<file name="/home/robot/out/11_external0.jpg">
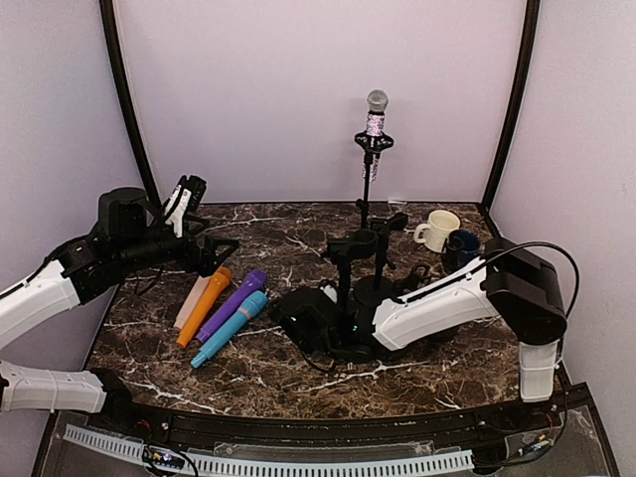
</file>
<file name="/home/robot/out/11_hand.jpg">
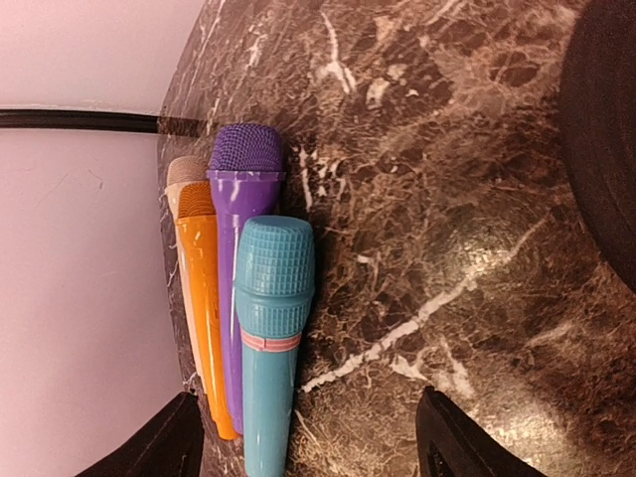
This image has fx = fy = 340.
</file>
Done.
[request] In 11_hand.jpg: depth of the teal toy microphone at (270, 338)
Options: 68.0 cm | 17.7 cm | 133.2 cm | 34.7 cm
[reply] 17.7 cm
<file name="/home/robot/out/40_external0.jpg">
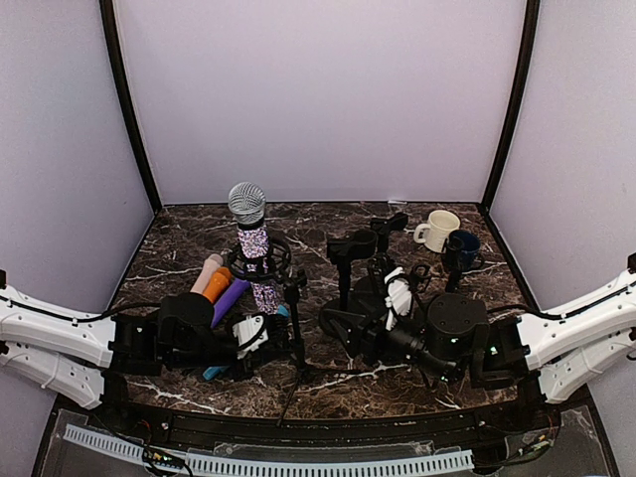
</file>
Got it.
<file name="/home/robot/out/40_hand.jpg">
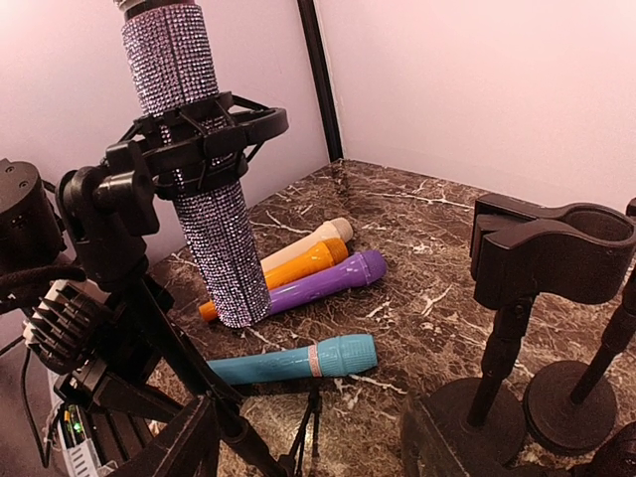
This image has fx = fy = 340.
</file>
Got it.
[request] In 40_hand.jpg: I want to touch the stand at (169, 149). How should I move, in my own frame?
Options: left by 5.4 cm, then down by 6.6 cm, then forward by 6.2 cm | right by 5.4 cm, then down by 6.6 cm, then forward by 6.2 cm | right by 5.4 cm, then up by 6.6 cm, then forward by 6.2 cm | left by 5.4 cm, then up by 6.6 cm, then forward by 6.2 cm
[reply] left by 5.4 cm, then up by 6.6 cm, then forward by 6.2 cm
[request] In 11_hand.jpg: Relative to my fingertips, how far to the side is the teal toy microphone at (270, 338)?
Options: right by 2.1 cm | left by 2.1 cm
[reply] left by 2.1 cm
